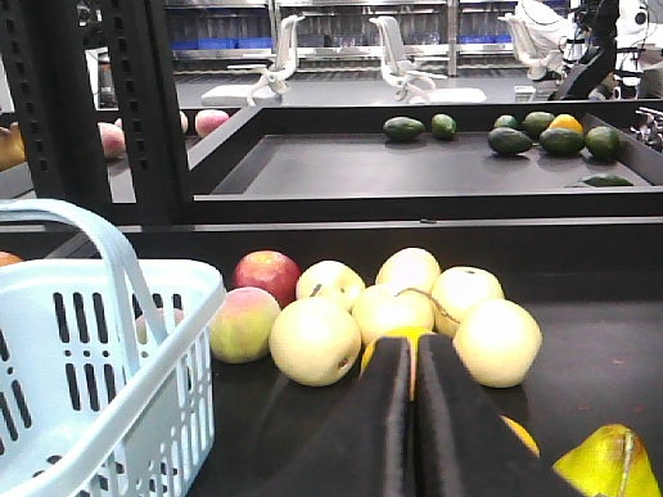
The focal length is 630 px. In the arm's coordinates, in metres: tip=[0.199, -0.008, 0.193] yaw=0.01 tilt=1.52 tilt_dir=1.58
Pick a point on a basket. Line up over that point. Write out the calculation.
Basket: pixel (107, 423)
Spot straight below the gripper: below the picture
Offset right in the picture ≈ -0.146 m
Offset up in the picture ≈ 0.158 m
Picture right, in the arm's axes = (cos(yaw), sin(yaw)) = (cos(0.01), sin(0.01)) = (1.000, 0.010)
Picture up, in the arm's axes = (-sin(yaw), cos(yaw)) = (-0.010, 1.000)
Move = offset right × picture right + offset up × picture up = -0.146 × (1.000, 0.010) + 0.158 × (-0.010, 1.000) = (-0.148, 0.157) m
Target = tip + move = (0.199, -0.008) + (-0.148, 0.157) = (0.051, 0.149) m
Length of the move = √((-0.148)² + 0.157²) = 0.216 m
Lined up to begin with (within 0.02 m)? 0.216 ≥ 0.02, so no
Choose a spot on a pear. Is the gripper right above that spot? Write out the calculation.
Pear: pixel (609, 465)
Spot straight below the gripper: below the picture
Offset right in the picture ≈ 0.134 m
Offset up in the picture ≈ 0.205 m
Picture right, in the arm's axes = (cos(yaw), sin(yaw)) = (cos(0.01), sin(0.01)) = (1.000, 0.010)
Picture up, in the arm's axes = (-sin(yaw), cos(yaw)) = (-0.010, 1.000)
Move = offset right × picture right + offset up × picture up = 0.134 × (1.000, 0.010) + 0.205 × (-0.010, 1.000) = (0.132, 0.206) m
Target = tip + move = (0.199, -0.008) + (0.132, 0.206) = (0.331, 0.198) m
Length of the move = √(0.132² + 0.206²) = 0.245 m
Lined up (within 0.02 m)? 0.245 ≥ 0.02, so no
